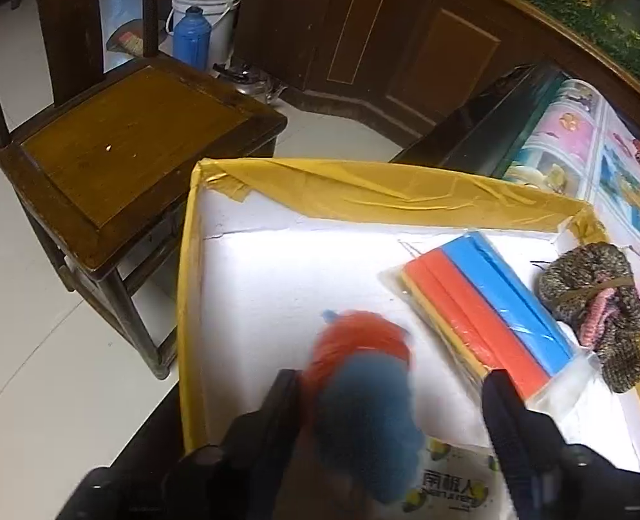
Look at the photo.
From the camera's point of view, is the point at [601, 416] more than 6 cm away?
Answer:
yes
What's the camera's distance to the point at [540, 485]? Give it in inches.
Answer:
The depth is 2.4 in.
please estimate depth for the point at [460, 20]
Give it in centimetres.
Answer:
108.3 cm.
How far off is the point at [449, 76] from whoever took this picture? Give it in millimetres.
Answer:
It's about 1238 mm away.
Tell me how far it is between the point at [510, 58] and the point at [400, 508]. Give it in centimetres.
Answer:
approx 133.8 cm
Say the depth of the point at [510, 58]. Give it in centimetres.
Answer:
105.8 cm from the camera.
